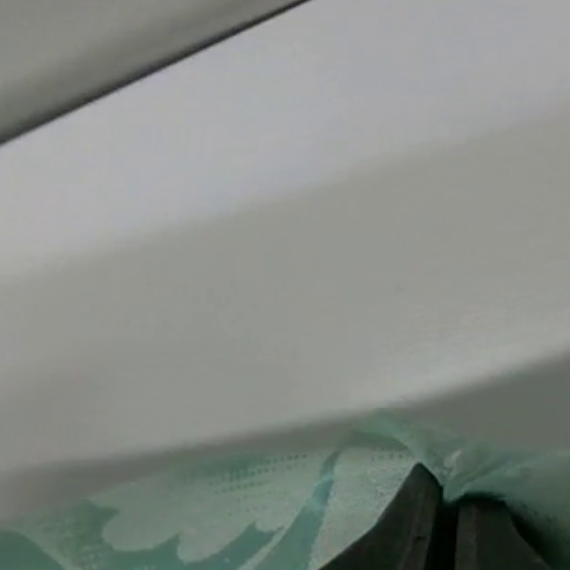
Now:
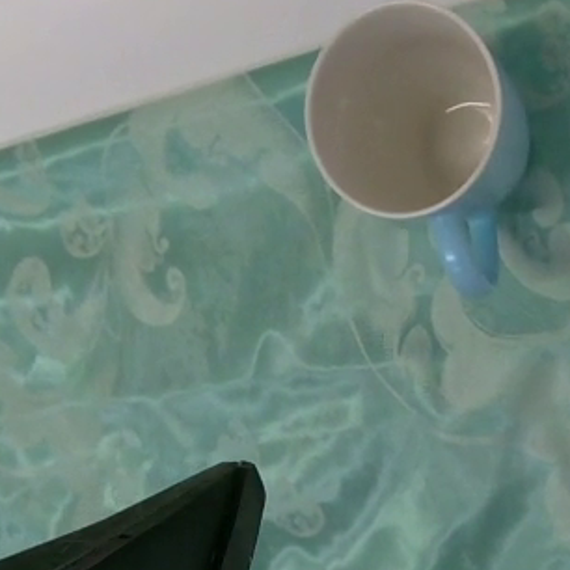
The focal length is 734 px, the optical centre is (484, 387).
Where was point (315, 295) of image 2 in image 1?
hidden
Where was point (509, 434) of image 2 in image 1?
out of view
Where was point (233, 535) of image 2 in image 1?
on the gripper
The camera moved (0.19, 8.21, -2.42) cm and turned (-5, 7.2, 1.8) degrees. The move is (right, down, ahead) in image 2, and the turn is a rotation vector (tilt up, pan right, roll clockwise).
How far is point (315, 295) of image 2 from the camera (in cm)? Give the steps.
In image 1: hidden, so can't triangulate
Depth by eye ≈ 40.7 cm
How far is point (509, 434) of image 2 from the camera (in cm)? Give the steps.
In image 1: out of view, so can't triangulate
Depth by eye ≈ 39.0 cm
